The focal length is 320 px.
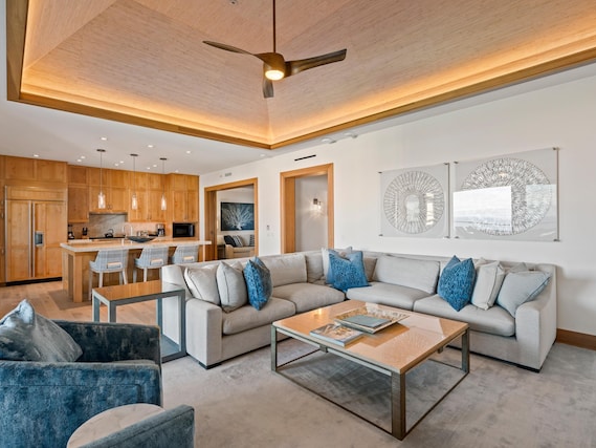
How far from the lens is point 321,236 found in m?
7.18

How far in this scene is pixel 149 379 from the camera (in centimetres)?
143

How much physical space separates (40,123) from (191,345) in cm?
366

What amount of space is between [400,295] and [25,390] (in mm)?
3230

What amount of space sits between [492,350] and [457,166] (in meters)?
2.22

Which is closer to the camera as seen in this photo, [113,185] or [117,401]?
[117,401]

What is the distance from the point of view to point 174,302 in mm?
3244

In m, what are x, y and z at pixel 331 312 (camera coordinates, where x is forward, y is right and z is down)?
(2.98, 0.31, 0.82)

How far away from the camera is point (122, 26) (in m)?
3.12

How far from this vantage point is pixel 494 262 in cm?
336

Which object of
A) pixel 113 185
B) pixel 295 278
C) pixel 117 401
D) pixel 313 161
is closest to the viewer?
pixel 117 401

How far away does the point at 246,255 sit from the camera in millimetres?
9800

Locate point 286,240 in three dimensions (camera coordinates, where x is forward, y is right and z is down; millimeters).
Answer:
(6329, -233, 334)

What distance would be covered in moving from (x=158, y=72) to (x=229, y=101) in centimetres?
106

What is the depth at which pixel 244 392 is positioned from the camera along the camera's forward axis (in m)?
2.40

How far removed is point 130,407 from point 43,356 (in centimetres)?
50

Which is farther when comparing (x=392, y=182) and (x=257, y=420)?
(x=392, y=182)

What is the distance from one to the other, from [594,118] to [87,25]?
5.04m

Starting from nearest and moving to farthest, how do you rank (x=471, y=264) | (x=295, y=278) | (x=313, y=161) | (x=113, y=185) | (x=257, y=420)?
(x=257, y=420) → (x=471, y=264) → (x=295, y=278) → (x=313, y=161) → (x=113, y=185)

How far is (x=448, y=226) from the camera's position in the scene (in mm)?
4158

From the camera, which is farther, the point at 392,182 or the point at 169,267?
the point at 392,182

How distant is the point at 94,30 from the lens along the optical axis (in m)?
3.10

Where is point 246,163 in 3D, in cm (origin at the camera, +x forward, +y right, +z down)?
(713, -116, -137)
